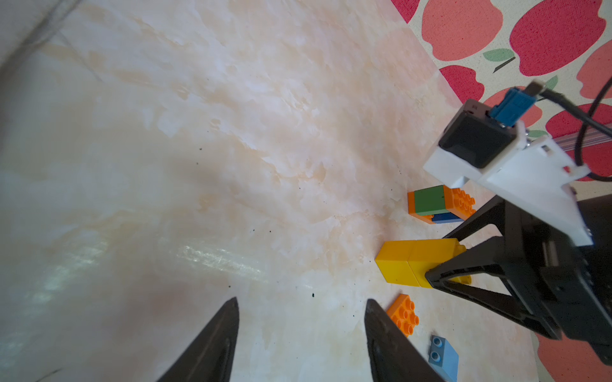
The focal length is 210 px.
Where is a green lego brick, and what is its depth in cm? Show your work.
Pixel: (430, 204)
Edges: (426, 188), (432, 214)
Span in pixels = √((432 - 426)² + (214 - 188)²) = 27 px
Actual span ≈ 3.4 cm
Depth = focal length · actual span / span in pixels = 210 · 3.4 / 27 = 26.4 cm
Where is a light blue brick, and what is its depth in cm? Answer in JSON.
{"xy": [443, 354], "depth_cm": 25.5}
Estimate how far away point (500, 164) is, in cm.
11.5
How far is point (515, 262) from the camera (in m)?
0.114
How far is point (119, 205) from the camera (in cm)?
12.1
